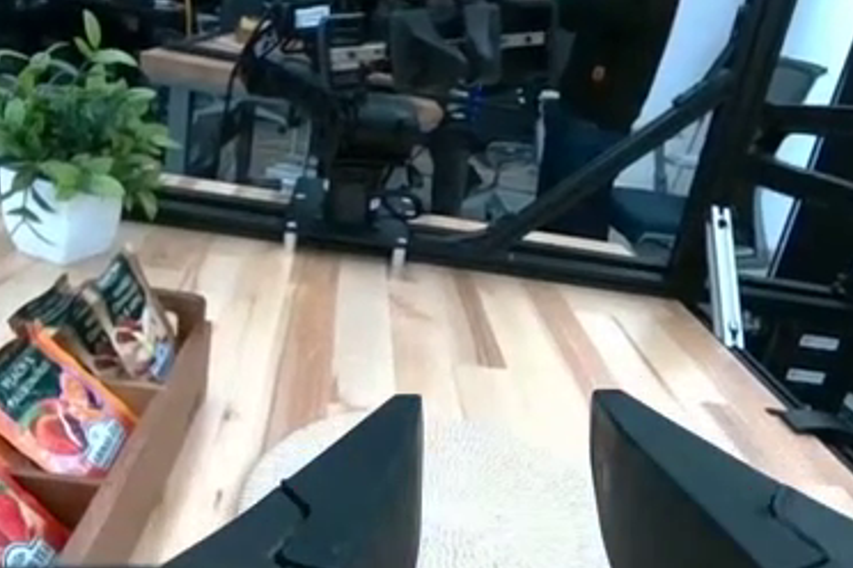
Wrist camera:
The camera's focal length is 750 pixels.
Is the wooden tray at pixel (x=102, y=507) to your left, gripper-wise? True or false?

True

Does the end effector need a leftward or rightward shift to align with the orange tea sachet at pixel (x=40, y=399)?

Should be left.

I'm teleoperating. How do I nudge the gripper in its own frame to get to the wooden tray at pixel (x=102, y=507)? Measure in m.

Shift 0.139 metres to the left, 0.113 metres down and 0.137 metres forward.

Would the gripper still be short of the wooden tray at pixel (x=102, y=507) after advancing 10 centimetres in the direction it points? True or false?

True

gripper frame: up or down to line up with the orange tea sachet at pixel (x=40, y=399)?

It's down in the gripper's frame.

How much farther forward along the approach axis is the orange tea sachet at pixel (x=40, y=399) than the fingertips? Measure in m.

Still 0.183 metres.

